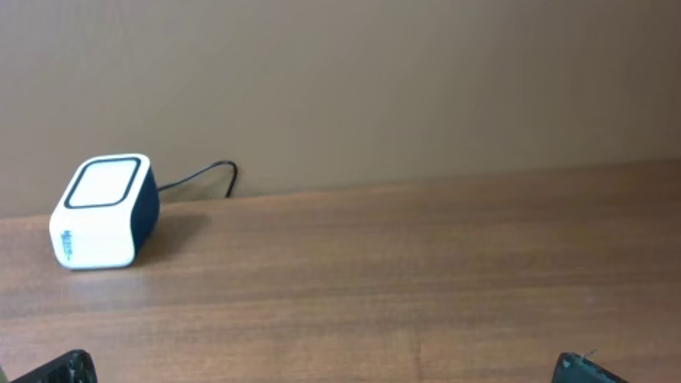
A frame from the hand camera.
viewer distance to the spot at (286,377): 336 mm
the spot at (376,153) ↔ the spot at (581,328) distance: 333 mm
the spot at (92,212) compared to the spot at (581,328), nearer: the spot at (581,328)
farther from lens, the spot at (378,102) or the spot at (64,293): the spot at (378,102)
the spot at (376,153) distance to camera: 624 mm
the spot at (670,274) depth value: 417 mm
